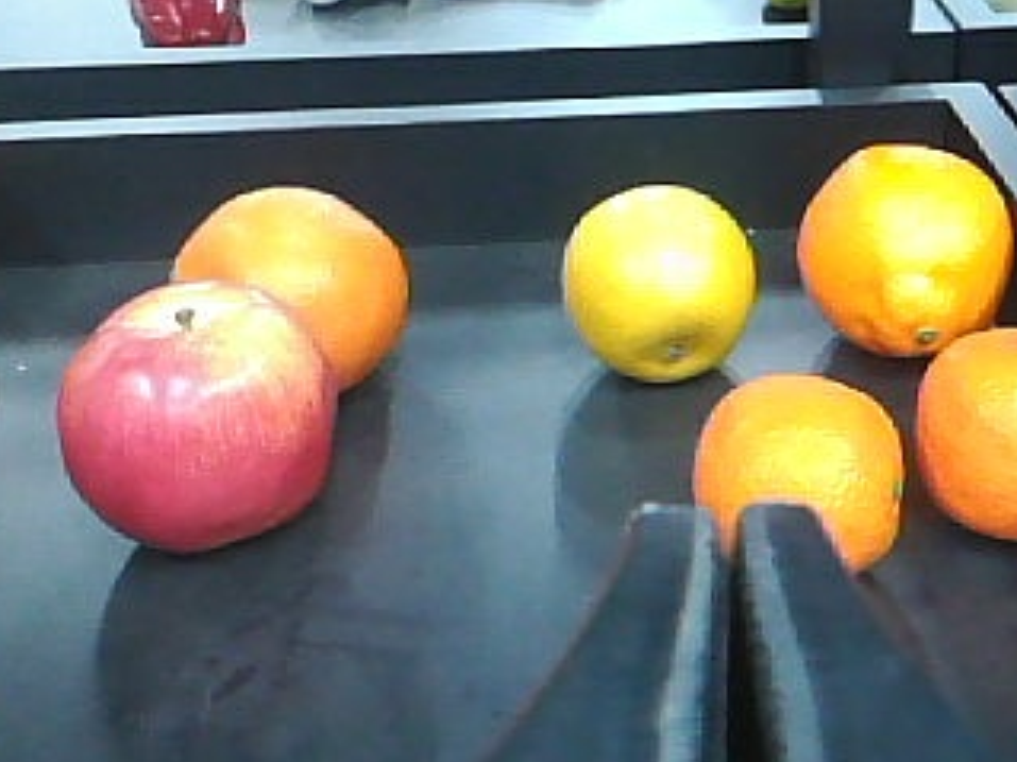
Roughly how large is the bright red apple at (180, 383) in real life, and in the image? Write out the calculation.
True span ≈ 9.5 cm
Edges: (137, 297), (255, 533)
Apparent span = √((255 - 137)² + (533 - 297)²) = 264 px
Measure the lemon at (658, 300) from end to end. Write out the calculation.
True span ≈ 8.1 cm
Edges: (658, 186), (658, 381)
Apparent span = 381 - 186 = 195 px
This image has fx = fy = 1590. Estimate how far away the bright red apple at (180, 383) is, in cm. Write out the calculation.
Depth = focal length · true span / apparent span = 1590 · 9.5 / 264 = 57.2 cm
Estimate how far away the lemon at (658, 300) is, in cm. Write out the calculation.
Depth = focal length · true span / apparent span = 1590 · 8.1 / 195 = 66.0 cm
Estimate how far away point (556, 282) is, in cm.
77.1
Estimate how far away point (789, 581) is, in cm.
10.4
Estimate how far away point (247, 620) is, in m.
0.537
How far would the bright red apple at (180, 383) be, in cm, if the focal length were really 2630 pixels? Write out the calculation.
Depth = focal length · true span / apparent span = 2630 · 9.5 / 264 = 94.6 cm
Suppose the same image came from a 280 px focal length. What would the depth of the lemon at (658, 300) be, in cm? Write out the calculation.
Depth = focal length · true span / apparent span = 280 · 8.1 / 195 = 11.6 cm
